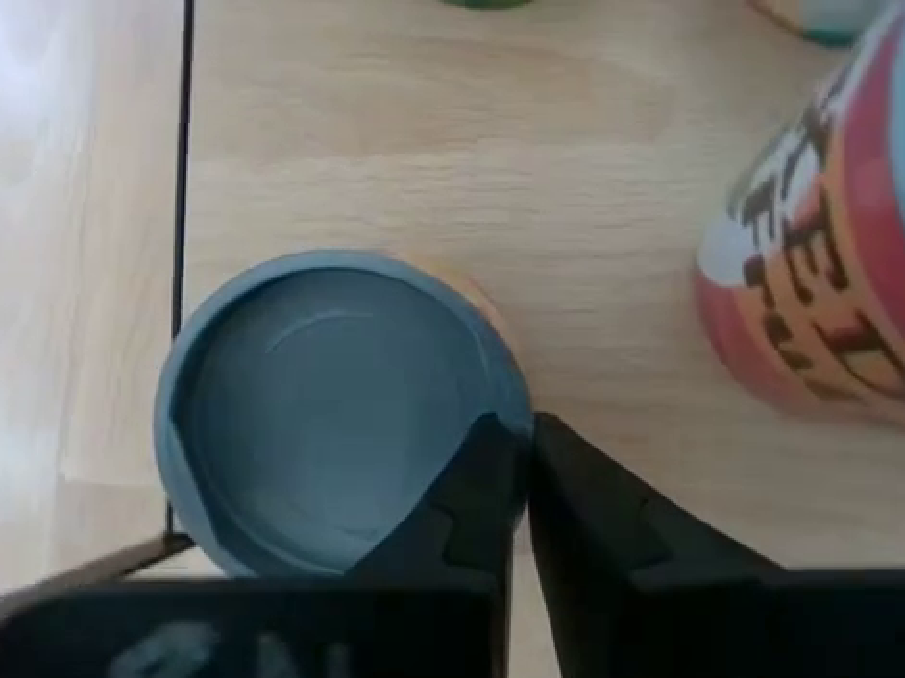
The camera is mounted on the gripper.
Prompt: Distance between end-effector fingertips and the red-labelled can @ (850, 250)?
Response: 6 cm from the fingertips.

